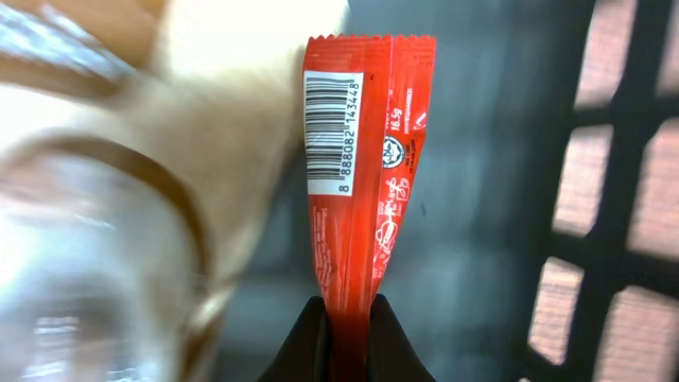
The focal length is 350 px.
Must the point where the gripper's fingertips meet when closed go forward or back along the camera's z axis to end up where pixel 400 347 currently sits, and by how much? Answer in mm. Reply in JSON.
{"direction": "back", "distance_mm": 28}

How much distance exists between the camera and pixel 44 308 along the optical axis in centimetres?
9.7

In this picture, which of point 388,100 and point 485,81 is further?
point 485,81

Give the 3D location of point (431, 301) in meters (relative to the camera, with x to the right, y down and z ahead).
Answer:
(0.033, 0.040, 0.124)

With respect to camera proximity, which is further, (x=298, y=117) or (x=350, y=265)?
(x=298, y=117)

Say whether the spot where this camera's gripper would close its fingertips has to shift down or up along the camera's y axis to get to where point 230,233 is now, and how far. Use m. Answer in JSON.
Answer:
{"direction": "up", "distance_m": 0.020}

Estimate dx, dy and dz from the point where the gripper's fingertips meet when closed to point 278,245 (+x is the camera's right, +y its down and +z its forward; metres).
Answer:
(-0.020, -0.016, 0.023)

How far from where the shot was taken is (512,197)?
0.402 feet

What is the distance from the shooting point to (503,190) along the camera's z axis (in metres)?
0.12

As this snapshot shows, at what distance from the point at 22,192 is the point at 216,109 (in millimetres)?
57

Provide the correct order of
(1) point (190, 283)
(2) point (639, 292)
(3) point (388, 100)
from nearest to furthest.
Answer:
1. (3) point (388, 100)
2. (1) point (190, 283)
3. (2) point (639, 292)

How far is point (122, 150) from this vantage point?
97mm

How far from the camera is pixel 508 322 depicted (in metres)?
0.13

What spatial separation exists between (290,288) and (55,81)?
9.2cm

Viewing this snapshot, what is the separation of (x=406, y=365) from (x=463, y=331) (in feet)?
0.24

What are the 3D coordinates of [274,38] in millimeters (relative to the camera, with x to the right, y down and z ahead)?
(-20, -47, 104)

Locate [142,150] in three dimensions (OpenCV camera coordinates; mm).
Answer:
(-57, -12, 98)

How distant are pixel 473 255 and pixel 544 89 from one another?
0.06m

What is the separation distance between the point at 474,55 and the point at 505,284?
0.08 m

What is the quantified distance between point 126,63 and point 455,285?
0.418 feet

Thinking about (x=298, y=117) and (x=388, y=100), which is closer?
(x=388, y=100)

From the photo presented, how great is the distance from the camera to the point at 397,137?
82 millimetres

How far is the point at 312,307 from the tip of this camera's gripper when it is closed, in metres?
0.01

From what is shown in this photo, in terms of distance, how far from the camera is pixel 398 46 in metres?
0.08

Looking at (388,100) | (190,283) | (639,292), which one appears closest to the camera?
(388,100)

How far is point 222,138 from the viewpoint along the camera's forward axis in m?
0.10

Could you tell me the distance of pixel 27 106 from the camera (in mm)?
93
